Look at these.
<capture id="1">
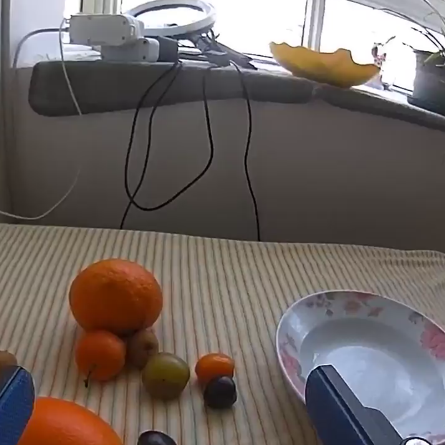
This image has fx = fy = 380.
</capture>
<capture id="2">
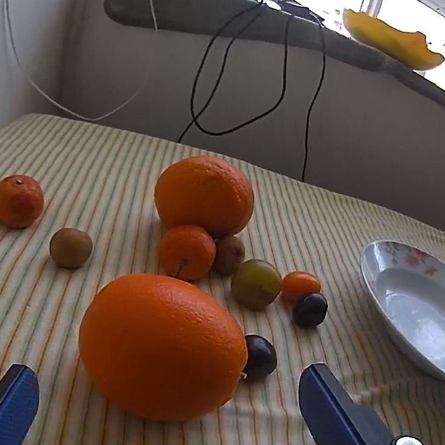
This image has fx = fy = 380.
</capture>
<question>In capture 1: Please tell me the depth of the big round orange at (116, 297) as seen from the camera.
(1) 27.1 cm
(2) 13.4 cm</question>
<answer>1</answer>
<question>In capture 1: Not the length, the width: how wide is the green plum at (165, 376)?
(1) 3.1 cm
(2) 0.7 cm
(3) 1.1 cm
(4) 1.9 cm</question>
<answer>1</answer>
